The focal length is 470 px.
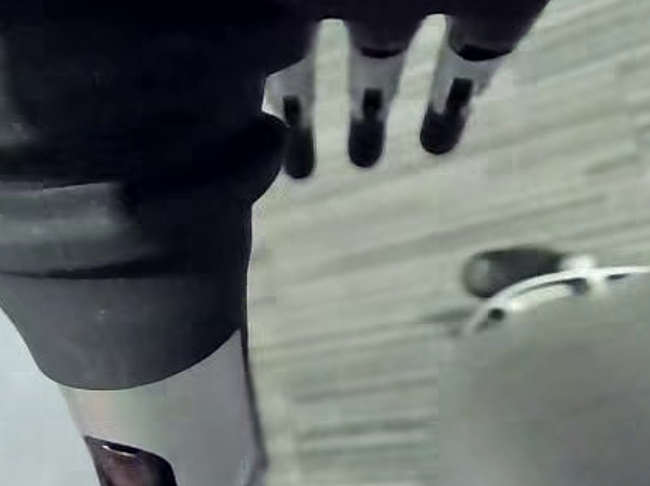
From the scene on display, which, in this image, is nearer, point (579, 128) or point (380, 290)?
point (579, 128)

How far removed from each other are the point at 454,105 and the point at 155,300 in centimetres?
12.2

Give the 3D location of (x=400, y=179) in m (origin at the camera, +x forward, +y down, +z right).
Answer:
(0.612, -0.084, 0.100)

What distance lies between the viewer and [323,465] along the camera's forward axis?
682mm

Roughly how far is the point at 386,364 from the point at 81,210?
608mm

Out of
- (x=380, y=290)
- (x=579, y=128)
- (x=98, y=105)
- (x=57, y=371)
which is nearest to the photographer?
(x=98, y=105)

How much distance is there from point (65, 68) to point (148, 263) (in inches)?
1.02

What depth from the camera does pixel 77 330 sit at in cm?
6.6

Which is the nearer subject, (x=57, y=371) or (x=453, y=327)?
(x=57, y=371)

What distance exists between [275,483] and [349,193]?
1.311ft

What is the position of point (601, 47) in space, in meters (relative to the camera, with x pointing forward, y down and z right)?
(0.501, -0.216, 0.305)

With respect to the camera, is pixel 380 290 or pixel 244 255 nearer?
pixel 244 255

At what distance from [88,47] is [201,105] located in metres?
0.014

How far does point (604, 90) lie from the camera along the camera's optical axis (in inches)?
19.68

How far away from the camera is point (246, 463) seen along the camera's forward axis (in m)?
0.096

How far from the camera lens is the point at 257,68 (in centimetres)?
5.9

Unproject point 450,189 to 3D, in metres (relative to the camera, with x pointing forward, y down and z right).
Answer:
(0.579, -0.068, 0.156)

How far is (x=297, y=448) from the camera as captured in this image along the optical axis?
2.219 feet

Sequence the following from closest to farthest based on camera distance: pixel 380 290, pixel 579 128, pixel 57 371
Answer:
pixel 57 371, pixel 579 128, pixel 380 290

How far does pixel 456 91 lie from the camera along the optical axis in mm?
144

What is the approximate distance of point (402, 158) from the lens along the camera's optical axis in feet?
2.002

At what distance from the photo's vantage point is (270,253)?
707 millimetres

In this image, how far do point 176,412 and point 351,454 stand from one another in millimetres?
642
